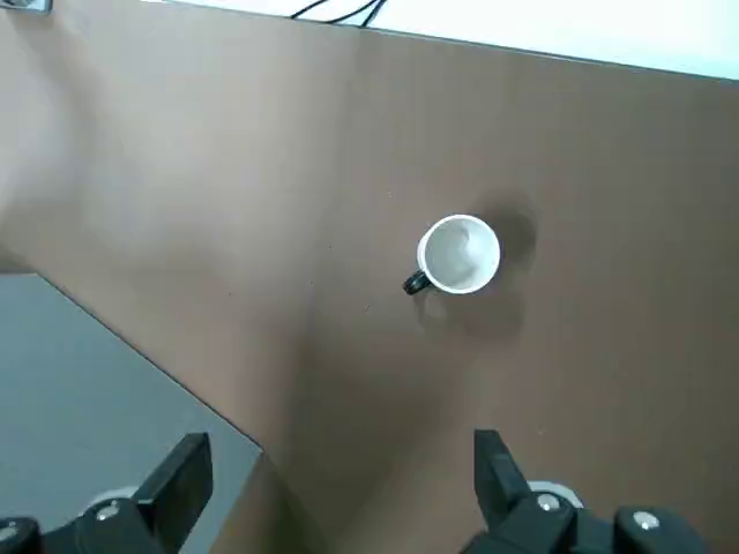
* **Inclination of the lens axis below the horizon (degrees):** 88 deg
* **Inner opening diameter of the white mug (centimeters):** 8.9 centimeters
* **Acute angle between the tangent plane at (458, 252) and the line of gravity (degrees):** 87 deg
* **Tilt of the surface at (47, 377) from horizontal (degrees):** 88 deg
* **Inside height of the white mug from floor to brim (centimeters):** 7.5 centimeters
